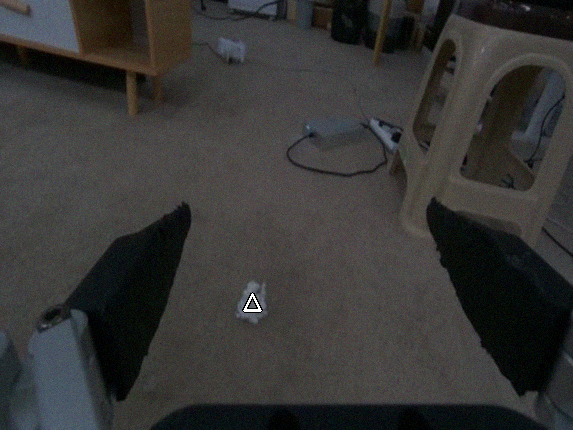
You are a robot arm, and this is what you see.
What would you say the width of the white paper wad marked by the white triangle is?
55 mm
